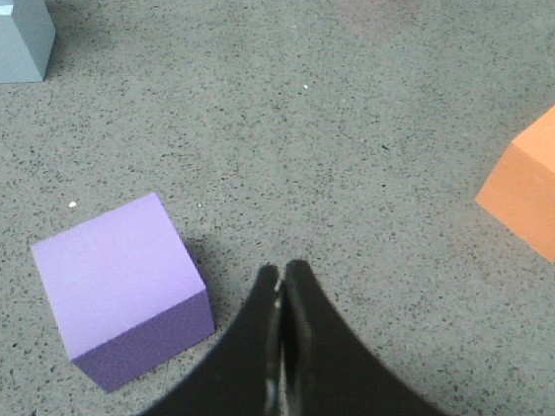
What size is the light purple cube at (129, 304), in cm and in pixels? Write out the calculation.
Real size: about 8.0 cm
Edges: (92, 220), (156, 364)
Size in pixels = sqrt((156 - 92)^2 + (364 - 220)^2) = 158 px
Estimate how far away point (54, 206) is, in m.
0.307
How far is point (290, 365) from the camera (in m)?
0.094
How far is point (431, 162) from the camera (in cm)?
34.2
